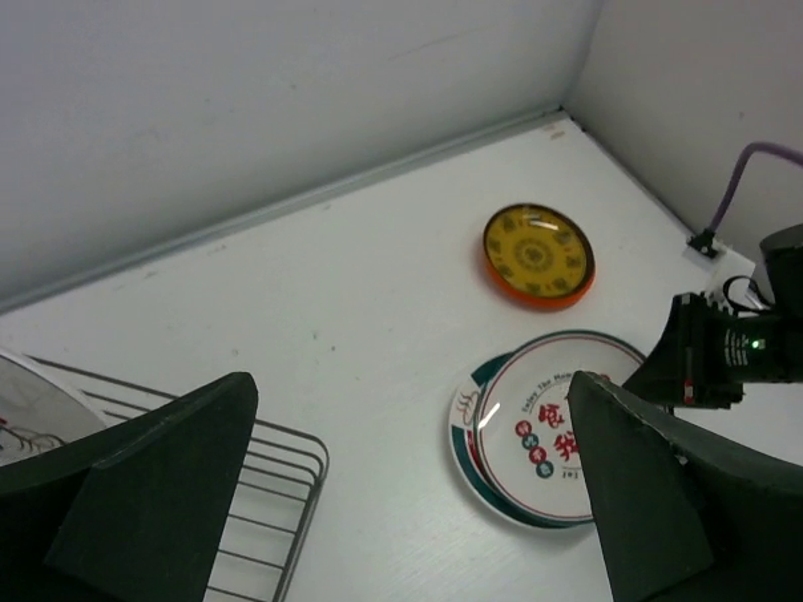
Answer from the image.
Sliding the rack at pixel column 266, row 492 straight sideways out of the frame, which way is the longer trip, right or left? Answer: right
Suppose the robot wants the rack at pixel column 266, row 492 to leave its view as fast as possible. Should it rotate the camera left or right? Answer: right
